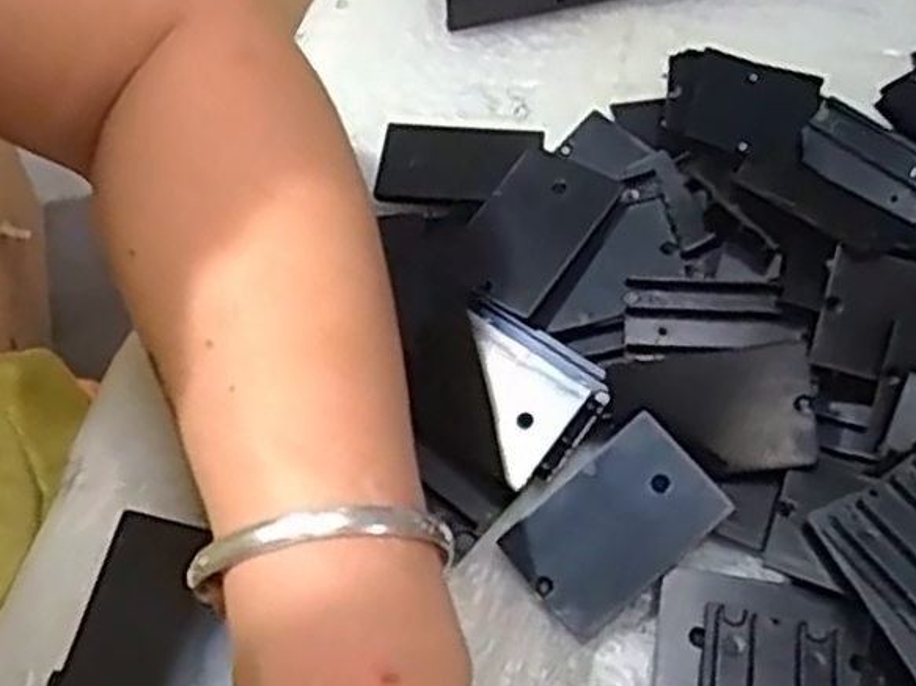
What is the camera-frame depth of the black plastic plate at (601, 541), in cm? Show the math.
Edge pixels: (538, 596), (693, 460)
Real size across the view ≈ 5.6 cm
Size in pixels = √((693 − 538)² + (596 − 460)²) = 206 px
Focal length ≈ 1060 px
Distance from the camera = focal length × real size / size in pixels = 1060 × 5.6 / 206 = 28.8 cm
